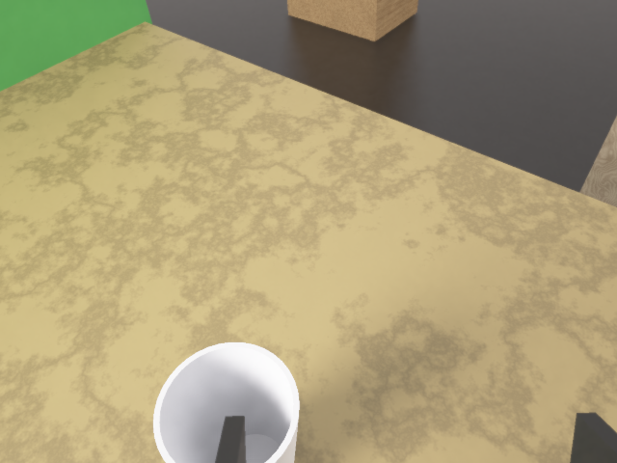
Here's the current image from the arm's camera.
**Question:** What's the depth of the spot at pixel (41, 197) in this frame?
(a) 51 centimetres (b) 73 centimetres (c) 35 centimetres (d) 25 centimetres
**Answer:** (a)

**Question:** Please give distance of the cup near (228, 393) from the spot at pixel (4, 329).
(a) 23 centimetres (b) 12 centimetres
**Answer:** (a)

**Question:** What is the direct line distance between the spot at pixel (335, 9) and the spot at pixel (41, 197)?
(a) 67 centimetres (b) 229 centimetres (c) 124 centimetres
**Answer:** (b)

**Question:** Find the depth of the spot at pixel (339, 14).
(a) 172 centimetres (b) 249 centimetres
**Answer:** (b)

**Question:** If you measured from the camera, would the cup near (228, 393) or the spot at pixel (253, 274) be closer?
(a) the spot at pixel (253, 274) (b) the cup near (228, 393)
**Answer:** (b)

